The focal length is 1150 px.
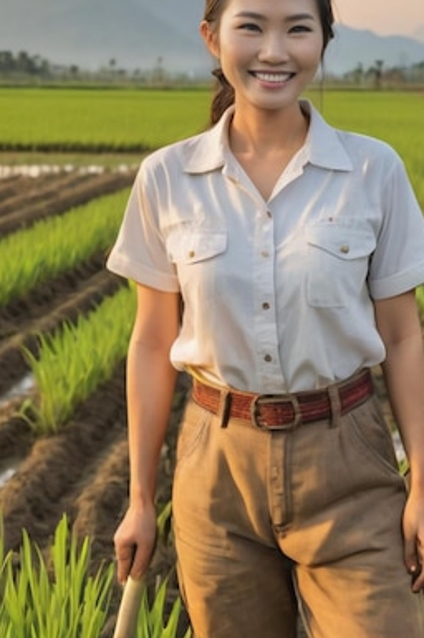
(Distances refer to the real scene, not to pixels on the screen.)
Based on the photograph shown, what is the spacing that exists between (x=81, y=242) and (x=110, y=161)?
957 centimetres

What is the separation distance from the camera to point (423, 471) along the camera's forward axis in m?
1.70

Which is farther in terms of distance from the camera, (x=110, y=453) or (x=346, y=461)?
(x=110, y=453)

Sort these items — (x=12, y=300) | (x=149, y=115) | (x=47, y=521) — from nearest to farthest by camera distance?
1. (x=47, y=521)
2. (x=12, y=300)
3. (x=149, y=115)

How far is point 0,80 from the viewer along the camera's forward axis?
59.3 meters

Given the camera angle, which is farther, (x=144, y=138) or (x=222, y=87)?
(x=144, y=138)

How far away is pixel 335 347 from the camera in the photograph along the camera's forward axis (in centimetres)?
170

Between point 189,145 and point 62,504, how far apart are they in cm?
233

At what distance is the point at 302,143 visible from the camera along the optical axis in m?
1.75

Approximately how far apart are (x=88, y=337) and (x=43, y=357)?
14.0 inches

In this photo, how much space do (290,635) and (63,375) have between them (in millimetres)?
2920

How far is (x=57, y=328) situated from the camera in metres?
5.93

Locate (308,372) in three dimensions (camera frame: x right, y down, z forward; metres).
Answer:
(0.14, 0.08, 1.68)

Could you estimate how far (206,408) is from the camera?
1.78 meters

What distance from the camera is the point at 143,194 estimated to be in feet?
5.90

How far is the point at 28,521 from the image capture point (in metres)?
3.68

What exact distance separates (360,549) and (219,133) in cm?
66

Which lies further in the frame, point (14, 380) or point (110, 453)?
point (14, 380)

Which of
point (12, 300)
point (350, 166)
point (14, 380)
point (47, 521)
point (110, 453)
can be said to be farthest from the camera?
point (12, 300)

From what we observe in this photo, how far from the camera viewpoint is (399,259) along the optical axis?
172 centimetres

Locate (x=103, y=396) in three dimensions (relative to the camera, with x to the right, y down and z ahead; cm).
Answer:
(-47, 34, 501)

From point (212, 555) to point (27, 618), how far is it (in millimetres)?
611

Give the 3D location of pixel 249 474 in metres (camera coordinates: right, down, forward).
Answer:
(0.06, 0.23, 1.72)
